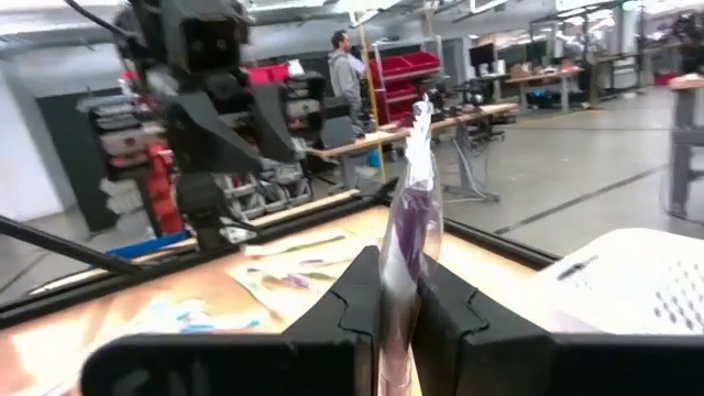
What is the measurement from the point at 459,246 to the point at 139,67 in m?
0.457

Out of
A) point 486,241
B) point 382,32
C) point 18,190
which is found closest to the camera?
point 486,241

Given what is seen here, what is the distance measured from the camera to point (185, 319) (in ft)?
1.488

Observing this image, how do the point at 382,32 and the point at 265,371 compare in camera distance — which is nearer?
the point at 265,371

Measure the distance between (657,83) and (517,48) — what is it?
1.985 m

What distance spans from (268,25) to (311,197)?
364.2cm

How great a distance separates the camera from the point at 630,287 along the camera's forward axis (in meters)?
0.326

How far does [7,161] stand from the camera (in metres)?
4.127

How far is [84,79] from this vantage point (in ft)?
13.849

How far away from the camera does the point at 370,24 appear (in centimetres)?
527.8

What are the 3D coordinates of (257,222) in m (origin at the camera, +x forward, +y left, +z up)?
(0.794, 0.213, -0.050)

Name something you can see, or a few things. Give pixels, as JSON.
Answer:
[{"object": "person", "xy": [347, 66]}]

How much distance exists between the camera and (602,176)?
2.994m

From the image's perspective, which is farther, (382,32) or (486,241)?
(382,32)

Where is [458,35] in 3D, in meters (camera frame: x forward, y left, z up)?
(5.480, -1.616, 2.541)

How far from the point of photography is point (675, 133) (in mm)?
2029

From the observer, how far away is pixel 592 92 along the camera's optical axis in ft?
17.869

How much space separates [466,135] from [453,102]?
448 mm
